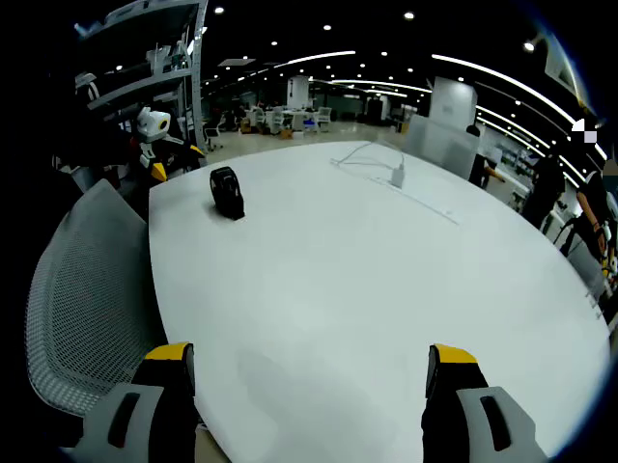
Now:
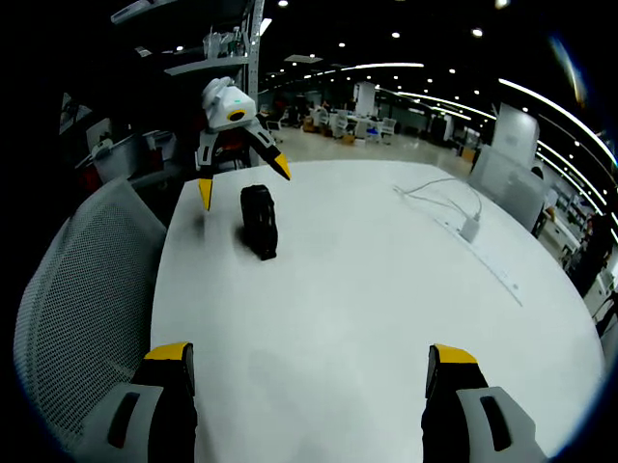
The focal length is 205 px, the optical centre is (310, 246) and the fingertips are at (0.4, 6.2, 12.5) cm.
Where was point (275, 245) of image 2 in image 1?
[242, 209]
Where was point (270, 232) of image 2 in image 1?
[238, 200]
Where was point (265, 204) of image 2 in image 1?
[231, 177]
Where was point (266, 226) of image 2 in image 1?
[233, 196]
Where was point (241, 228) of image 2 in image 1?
[212, 204]
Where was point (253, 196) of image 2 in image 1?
[221, 174]
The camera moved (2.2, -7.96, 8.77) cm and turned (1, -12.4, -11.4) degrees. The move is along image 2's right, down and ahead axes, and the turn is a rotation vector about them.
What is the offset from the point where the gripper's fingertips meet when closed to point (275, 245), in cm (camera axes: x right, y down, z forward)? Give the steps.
In image 1: (242, 209)
Lens distortion: too large to triangulate
Depth by eye: about 29.5 cm
Right of the camera: about -5.2 cm
Down from the camera: about -0.1 cm
Offset = (right, down, depth) - fingertips = (-5.2, -0.1, 29.5) - (0.4, 6.2, 12.5) = (-5.6, -6.3, 17.0) cm
If I closed now, would that point be between the fingertips? no
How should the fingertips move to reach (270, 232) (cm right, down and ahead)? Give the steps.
In image 1: (238, 200)
Lens distortion: too large to triangulate
Depth by eye: about 29.0 cm
Right of the camera = (x - centre x) * depth / focal length = (270 - 310) * 29.0 / 205 = -5.7 cm
Down from the camera = (y - centre y) * depth / focal length = (232 - 246) * 29.0 / 205 = -2.0 cm
Offset = (right, down, depth) - fingertips = (-5.7, -2.0, 29.0) - (0.4, 6.2, 12.5) = (-6.1, -8.2, 16.5) cm
If I closed now, would that point be between the fingertips? no
